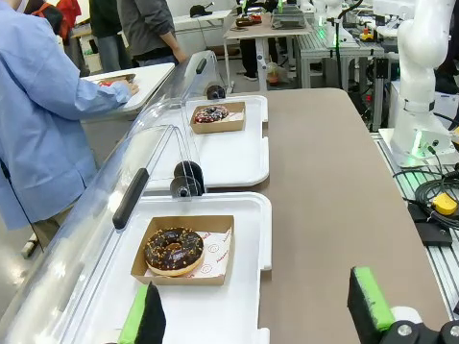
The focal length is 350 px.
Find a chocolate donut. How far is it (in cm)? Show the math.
Location: (173, 251)
Endpoints: (144, 252), (203, 252)
Apparent size = 203 − 144 = 59 px
Physical size ≈ 9.0 cm
Depth = focal length × physical size ÷ apparent size = 350 × 9.0 ÷ 59 = 53.4 cm
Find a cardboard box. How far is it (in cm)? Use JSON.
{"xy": [214, 224], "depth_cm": 57.1}
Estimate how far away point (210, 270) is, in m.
0.505
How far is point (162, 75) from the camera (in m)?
1.473
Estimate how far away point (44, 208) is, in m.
0.877
